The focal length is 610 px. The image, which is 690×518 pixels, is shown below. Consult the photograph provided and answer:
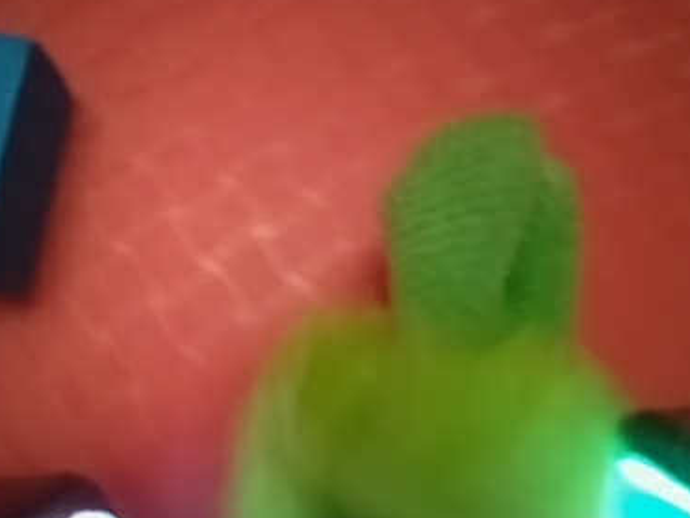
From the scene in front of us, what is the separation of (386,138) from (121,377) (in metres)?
0.055

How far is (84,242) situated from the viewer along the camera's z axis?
0.092 metres

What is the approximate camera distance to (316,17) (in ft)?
0.330

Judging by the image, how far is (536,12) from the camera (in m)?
0.104

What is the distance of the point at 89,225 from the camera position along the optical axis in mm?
93

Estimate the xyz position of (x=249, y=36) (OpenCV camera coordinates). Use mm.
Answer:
(-15, -36, 99)

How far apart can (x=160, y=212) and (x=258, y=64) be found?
0.028m

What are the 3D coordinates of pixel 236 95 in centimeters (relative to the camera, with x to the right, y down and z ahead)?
(-1.7, -2.6, 9.8)

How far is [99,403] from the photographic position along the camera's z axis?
89mm

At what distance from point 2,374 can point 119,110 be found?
43 millimetres

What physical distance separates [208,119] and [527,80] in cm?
5.2

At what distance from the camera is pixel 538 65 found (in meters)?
0.102

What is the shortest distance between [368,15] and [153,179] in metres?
0.044

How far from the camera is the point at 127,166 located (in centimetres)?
9.4

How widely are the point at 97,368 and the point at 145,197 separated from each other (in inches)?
1.04

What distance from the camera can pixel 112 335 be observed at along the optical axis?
0.090 m

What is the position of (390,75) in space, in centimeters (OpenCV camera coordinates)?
(0.7, -3.0, 10.0)

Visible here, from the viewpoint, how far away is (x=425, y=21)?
0.102 metres
